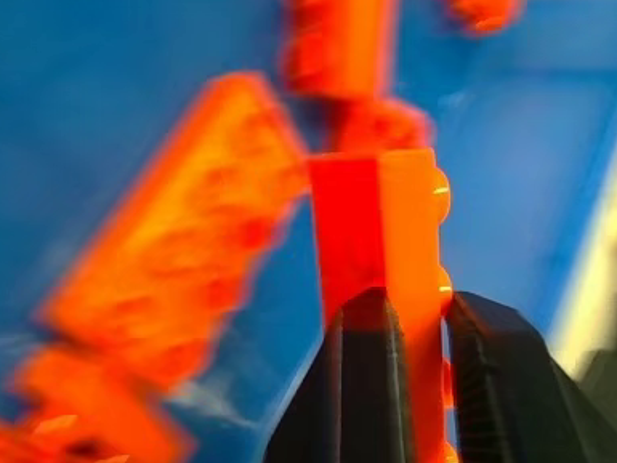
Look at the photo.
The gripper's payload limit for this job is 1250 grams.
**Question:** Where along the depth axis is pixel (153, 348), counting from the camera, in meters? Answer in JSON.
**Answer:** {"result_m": 0.117}

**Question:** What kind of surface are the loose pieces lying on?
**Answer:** A smooth blue surface

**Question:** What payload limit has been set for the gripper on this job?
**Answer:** 1250 grams

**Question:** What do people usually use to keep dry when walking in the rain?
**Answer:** An umbrella or a raincoat

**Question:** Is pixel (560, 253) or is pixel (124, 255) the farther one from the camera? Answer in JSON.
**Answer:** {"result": "pixel (560, 253)"}

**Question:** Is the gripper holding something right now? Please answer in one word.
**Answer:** Yes

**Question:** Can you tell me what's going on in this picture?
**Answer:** A dark gripper is holding an orange toy brick above a blue surface with more orange bricks scattered on it, which look blurry.

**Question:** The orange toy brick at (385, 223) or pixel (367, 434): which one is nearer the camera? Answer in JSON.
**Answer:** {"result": "pixel (367, 434)"}

